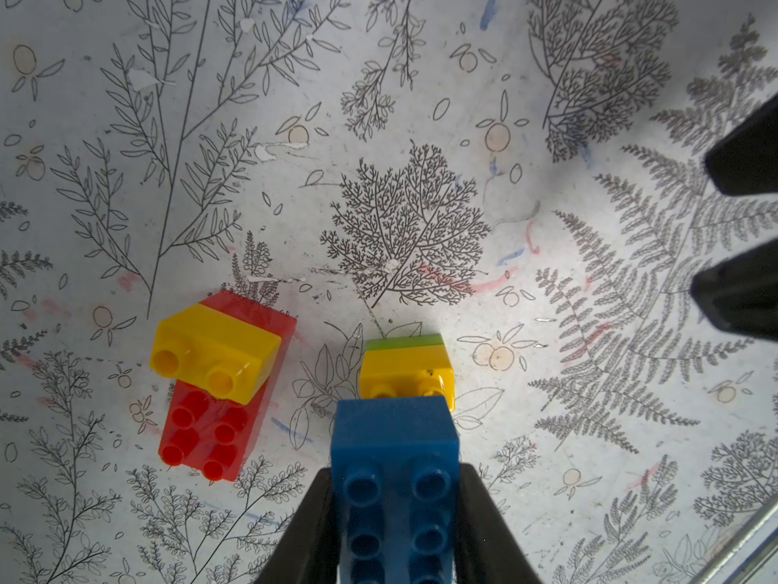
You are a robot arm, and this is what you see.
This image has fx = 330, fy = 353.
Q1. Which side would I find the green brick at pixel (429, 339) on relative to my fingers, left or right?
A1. right

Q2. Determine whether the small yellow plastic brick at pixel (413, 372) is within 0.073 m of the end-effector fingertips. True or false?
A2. true

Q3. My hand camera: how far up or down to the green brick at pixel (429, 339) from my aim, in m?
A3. up 0.013 m

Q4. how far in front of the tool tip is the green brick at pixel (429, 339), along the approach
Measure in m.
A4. 0.048 m

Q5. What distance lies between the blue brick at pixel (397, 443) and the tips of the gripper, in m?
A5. 0.024 m

